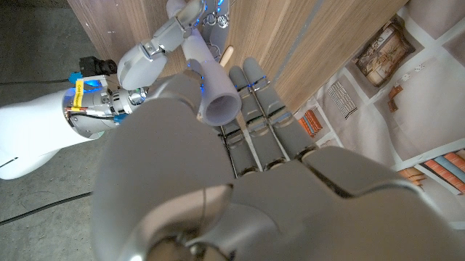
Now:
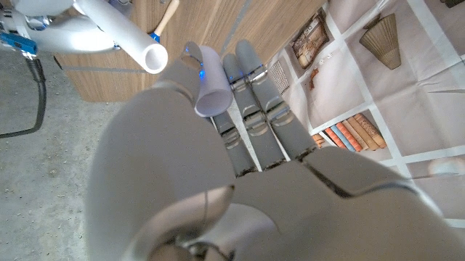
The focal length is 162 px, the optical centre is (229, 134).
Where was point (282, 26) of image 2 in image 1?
[343, 45]
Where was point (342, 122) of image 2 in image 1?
[457, 153]
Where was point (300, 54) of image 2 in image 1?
[369, 71]
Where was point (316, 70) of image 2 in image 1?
[398, 88]
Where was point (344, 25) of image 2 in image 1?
[439, 28]
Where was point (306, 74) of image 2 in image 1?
[381, 92]
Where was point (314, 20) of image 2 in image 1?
[387, 30]
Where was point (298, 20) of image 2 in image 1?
[364, 35]
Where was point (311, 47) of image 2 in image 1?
[385, 61]
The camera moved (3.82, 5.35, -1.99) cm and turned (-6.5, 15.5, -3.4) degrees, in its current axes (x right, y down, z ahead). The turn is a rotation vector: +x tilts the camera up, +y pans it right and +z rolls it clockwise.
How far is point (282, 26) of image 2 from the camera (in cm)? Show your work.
Match in image 1: (343, 45)
Lens distortion: small, but non-square pixels can throw off triangulation
Estimated depth ≈ 56.5 cm
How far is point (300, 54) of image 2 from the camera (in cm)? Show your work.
Match in image 1: (369, 71)
Lens distortion: small, but non-square pixels can throw off triangulation
Estimated depth ≈ 62.5 cm
